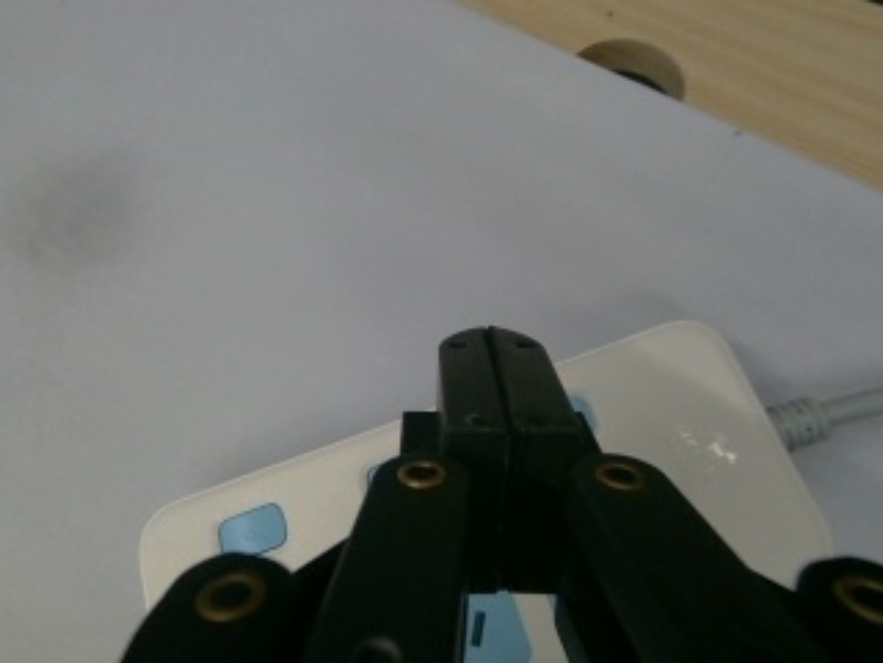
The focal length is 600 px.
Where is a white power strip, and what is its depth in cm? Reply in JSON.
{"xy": [658, 388], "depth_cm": 15.7}
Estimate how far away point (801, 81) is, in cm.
24.1
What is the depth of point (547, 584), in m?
0.08
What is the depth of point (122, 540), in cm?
19.1
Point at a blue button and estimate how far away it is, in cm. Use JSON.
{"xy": [252, 531], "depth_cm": 15.8}
